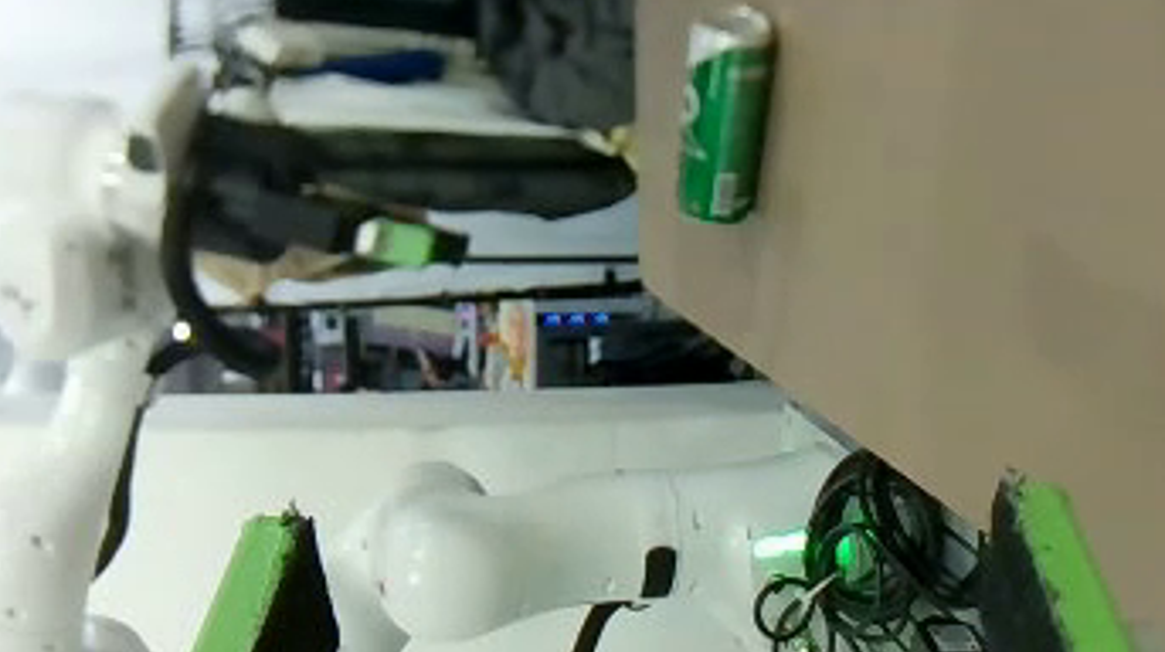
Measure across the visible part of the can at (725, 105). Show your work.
Physical span ≈ 14.2 cm
Endpoints: (714, 223), (735, 10)
Apparent span = √((735 − 714)² + (223 − 10)²) = 214 px
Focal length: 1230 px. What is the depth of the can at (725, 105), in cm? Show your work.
Distance = focal length × physical span ÷ apparent span = 1230 × 14.2 ÷ 214 = 81.6 cm
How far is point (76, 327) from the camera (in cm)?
73.8
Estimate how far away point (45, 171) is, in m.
0.742
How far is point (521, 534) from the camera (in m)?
0.915
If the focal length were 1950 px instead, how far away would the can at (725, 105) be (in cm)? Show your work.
Distance = focal length × physical span ÷ apparent span = 1950 × 14.2 ÷ 214 = 129.4 cm
